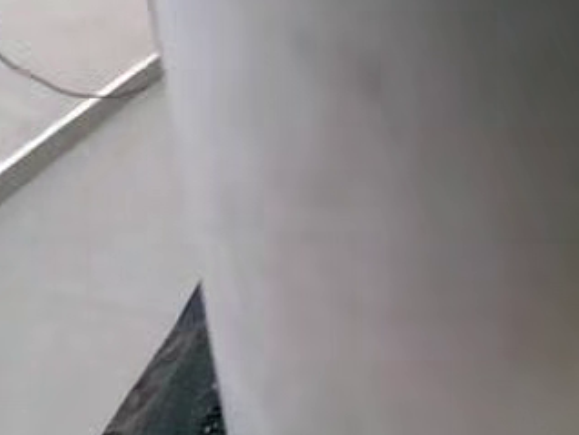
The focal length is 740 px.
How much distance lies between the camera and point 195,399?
2.60 inches

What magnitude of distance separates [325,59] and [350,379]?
0.077 ft

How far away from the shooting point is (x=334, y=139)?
0.153 feet

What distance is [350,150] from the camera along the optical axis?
47 mm

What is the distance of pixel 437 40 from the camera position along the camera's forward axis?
4.2cm

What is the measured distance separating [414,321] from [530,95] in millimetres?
18

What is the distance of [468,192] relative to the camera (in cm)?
4.5

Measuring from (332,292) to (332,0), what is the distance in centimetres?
2.0

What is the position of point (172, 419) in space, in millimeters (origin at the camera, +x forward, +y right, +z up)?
(65, -10, -17)

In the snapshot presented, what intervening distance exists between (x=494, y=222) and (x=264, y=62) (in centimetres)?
1.8

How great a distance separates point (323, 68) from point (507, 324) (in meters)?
0.02

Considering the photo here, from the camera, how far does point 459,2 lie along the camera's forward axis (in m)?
0.04

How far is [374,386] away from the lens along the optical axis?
5.4 centimetres

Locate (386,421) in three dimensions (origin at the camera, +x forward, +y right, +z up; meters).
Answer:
(0.054, 0.007, -0.015)

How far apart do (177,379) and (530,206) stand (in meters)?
0.04

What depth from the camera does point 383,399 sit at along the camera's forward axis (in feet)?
0.18

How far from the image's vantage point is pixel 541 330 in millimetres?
48

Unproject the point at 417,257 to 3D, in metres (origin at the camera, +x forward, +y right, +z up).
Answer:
(0.048, 0.008, -0.003)
